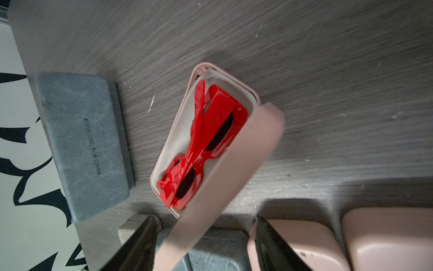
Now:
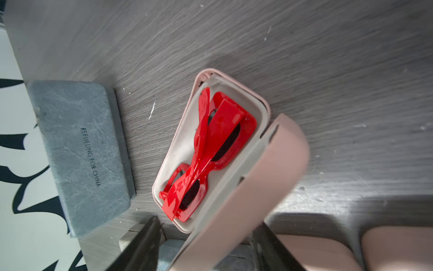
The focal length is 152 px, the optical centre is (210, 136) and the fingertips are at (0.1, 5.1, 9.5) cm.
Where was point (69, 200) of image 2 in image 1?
[71, 186]
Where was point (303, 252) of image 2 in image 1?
[290, 234]
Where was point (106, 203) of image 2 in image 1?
[106, 191]
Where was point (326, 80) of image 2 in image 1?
[310, 74]
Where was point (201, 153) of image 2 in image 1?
[195, 143]
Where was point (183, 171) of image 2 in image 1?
[180, 161]
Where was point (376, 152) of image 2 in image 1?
[354, 140]
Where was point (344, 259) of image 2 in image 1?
[326, 239]
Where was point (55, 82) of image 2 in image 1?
[60, 74]
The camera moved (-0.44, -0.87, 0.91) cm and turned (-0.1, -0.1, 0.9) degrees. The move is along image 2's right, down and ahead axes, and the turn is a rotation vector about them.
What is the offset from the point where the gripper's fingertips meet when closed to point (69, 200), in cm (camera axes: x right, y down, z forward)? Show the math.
In image 1: (71, 186)
Lens distortion: small
Without the rotation = (71, 186) rotated by (0.1, 0.1, -0.9) degrees = (72, 188)
Parallax in y = 188 - 200 = -12 px
Pixels from centre = 188 - 136 = 52 px
Depth = (focal length × move down - pixels from centre × move ahead) / parallax = (152 × (-0.87) - 52 × 0.91) / (-12) = (-132.24 - 47.32) / (-12) = -179.56 / (-12) = 15.0 cm
Right of the camera ≈ -14.0 cm
Down from the camera ≈ 5.9 cm
Offset = (right, down, depth) - fingertips = (-14.0, 5.9, 15.0) - (0.1, 5.1, 9.5) = (-14.1, 0.8, 5.5) cm
Between the fingers? no
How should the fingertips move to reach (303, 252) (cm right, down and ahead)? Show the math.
In image 1: (290, 234)
Lens distortion: small
Without the rotation = (290, 234) rotated by (0.1, 0.1, -0.9) degrees = (292, 232)
Parallax in y = 232 - 252 = -20 px
Pixels from centre = 232 - 136 = 96 px
Depth = (focal length × move down - pixels from centre × move ahead) / parallax = (152 × (-0.87) - 96 × 0.91) / (-20) = (-132.24 - 87.36) / (-20) = -219.6 / (-20) = 11.0 cm
Right of the camera ≈ 6.8 cm
Down from the camera ≈ 7.9 cm
Offset = (right, down, depth) - fingertips = (6.8, 7.9, 11.0) - (0.1, 5.1, 9.5) = (6.7, 2.8, 1.5) cm
Between the fingers? no
